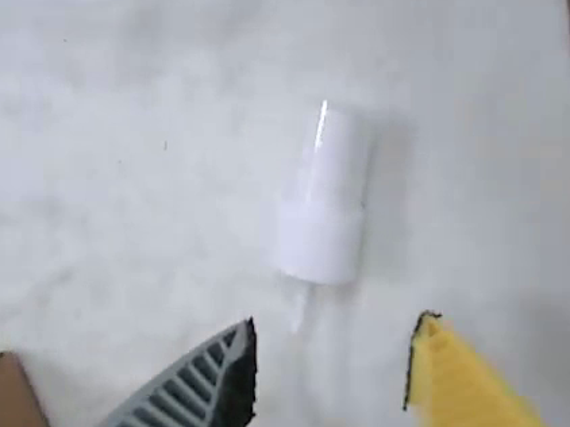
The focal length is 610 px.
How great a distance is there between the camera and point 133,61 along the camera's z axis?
0.173 meters

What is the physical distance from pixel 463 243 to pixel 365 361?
4.4 cm

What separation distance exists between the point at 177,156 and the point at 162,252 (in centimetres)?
2.9

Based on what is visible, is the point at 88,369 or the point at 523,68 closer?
the point at 523,68

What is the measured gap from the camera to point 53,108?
182 mm

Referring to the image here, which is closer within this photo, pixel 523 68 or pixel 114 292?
pixel 523 68

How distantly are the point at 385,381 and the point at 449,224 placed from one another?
0.049m

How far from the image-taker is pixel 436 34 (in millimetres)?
150

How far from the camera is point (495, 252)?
0.155 meters

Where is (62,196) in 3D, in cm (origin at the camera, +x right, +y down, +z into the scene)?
(-6.7, -0.5, 18.6)

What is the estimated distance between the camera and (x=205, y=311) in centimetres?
18.1

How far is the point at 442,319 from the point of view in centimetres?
16.2

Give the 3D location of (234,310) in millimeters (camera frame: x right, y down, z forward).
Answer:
(-15, 28, 178)

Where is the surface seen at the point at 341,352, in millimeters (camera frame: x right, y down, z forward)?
(16, 40, 172)

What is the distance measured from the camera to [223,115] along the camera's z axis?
168mm

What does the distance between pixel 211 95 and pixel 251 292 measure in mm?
56

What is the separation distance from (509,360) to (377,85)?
0.263 feet

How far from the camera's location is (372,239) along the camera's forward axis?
0.536 ft

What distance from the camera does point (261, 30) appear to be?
162mm

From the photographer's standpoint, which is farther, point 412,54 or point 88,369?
point 88,369
